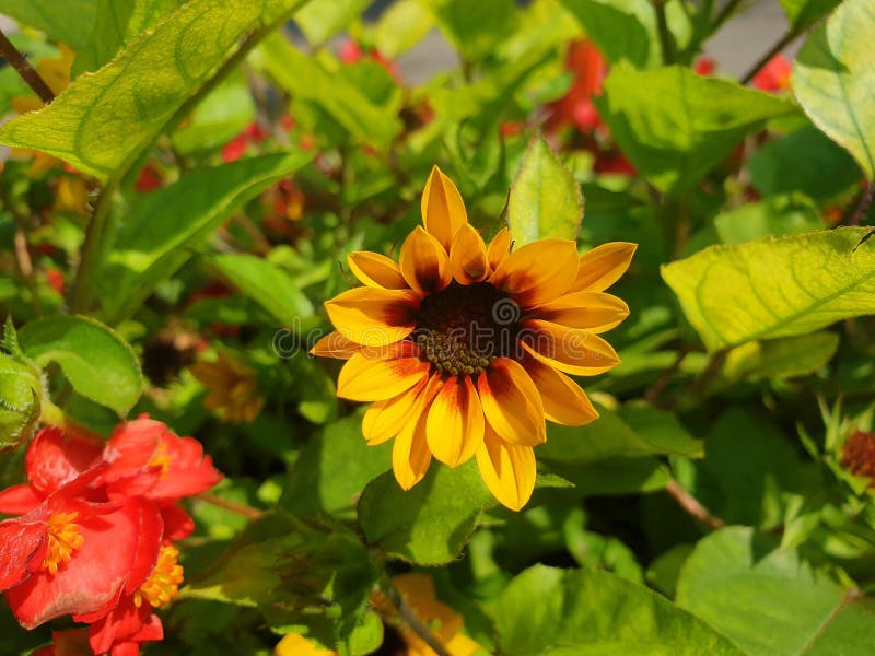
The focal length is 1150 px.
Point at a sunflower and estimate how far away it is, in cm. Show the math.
Location: (471, 343)
Endpoints: (340, 396), (629, 261)
Apparent size = sqrt((629 - 340)**2 + (396 - 261)**2) = 319 px
Real size ~ 8.6 cm
Depth = focal length * real size / apparent size = 1150 * 8.6 / 319 = 31.0 cm
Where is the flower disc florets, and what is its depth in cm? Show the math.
Location: (466, 328)
Endpoints: (417, 346), (517, 309)
Apparent size = sqrt((517 - 417)**2 + (346 - 309)**2) = 107 px
Real size ~ 3.1 cm
Depth = focal length * real size / apparent size = 1150 * 3.1 / 107 = 33.3 cm
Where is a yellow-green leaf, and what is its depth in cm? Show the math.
Location: (544, 198)
Endpoints: (540, 139), (545, 237)
Apparent size = sqrt((545 - 540)**2 + (237 - 139)**2) = 98 px
Real size ~ 3.0 cm
Depth = focal length * real size / apparent size = 1150 * 3.0 / 98 = 35.2 cm
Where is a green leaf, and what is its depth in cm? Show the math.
Location: (181, 226)
Endpoints: (100, 294), (301, 152)
Apparent size = sqrt((301 - 100)**2 + (294 - 152)**2) = 246 px
Real size ~ 8.2 cm
Depth = focal length * real size / apparent size = 1150 * 8.2 / 246 = 38.3 cm
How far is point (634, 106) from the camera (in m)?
0.40
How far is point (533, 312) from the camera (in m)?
0.32
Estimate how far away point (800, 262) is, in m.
0.33
